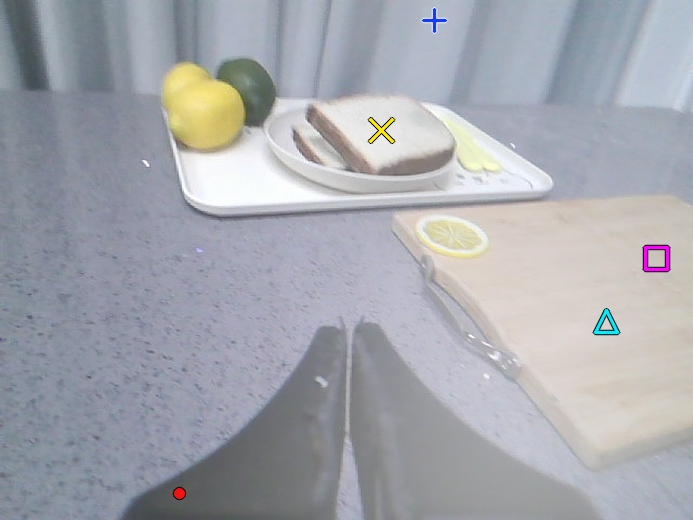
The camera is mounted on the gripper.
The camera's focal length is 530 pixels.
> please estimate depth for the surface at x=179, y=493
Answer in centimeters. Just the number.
5.9
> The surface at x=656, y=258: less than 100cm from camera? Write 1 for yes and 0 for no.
1
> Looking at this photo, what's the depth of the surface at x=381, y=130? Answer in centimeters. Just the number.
51.9
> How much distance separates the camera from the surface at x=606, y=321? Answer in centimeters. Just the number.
35.0
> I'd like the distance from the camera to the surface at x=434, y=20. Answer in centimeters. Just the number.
76.9
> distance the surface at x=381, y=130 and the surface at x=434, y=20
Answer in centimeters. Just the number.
33.8
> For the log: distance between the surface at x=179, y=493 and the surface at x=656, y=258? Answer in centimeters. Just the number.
46.2
